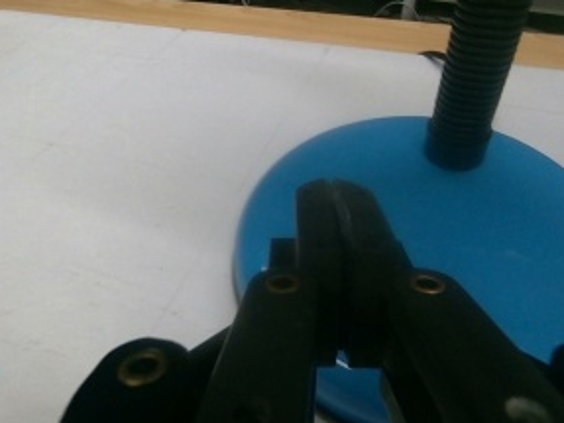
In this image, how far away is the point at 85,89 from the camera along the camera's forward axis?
0.29 meters

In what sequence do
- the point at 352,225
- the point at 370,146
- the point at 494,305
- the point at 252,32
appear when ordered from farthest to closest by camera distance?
the point at 252,32 → the point at 370,146 → the point at 494,305 → the point at 352,225

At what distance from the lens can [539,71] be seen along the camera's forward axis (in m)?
0.26

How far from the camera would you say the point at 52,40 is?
345 mm

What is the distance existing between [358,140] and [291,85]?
0.332 feet

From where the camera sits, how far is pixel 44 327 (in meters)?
0.17

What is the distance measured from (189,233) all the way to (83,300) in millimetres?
50

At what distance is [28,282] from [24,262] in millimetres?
12

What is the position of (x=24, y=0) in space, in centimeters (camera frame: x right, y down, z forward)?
(-26.3, -21.5, 43.9)

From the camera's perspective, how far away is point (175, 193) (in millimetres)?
211

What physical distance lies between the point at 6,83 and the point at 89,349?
23.4 centimetres

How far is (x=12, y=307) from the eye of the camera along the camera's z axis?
17.3cm

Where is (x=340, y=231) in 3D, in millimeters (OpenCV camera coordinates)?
(12, 4, 85)

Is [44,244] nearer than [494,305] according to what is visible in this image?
No

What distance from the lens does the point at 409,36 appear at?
0.34 m

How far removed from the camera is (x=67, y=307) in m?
0.17

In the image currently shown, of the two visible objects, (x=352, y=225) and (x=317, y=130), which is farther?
(x=317, y=130)

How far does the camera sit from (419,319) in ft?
0.20

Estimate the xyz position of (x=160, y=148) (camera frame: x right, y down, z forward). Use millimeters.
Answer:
(-67, -35, 237)

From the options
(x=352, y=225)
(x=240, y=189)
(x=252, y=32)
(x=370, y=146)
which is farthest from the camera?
(x=252, y=32)

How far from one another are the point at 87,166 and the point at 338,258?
0.632ft

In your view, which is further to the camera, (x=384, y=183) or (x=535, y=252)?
(x=384, y=183)

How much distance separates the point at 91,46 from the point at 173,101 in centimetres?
11.9
